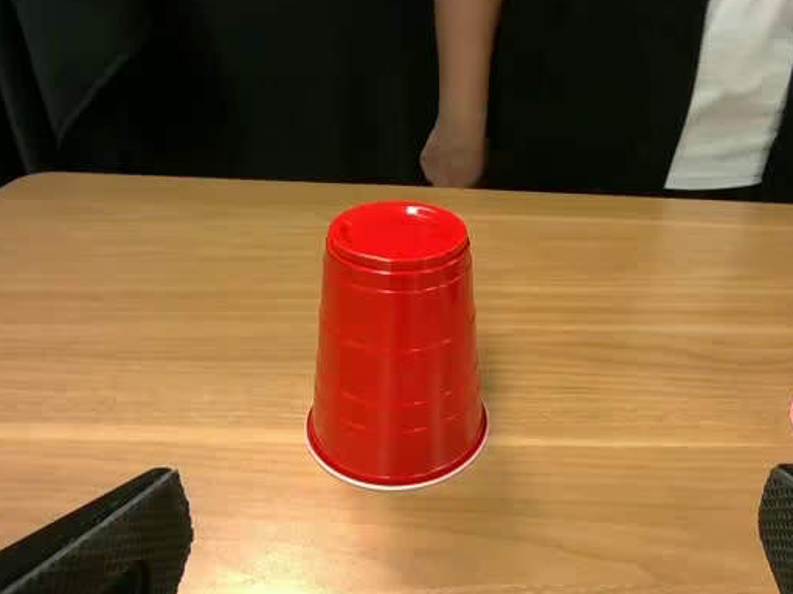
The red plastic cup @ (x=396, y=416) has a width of 71 mm.
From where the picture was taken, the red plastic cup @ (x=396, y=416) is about 274 mm away.
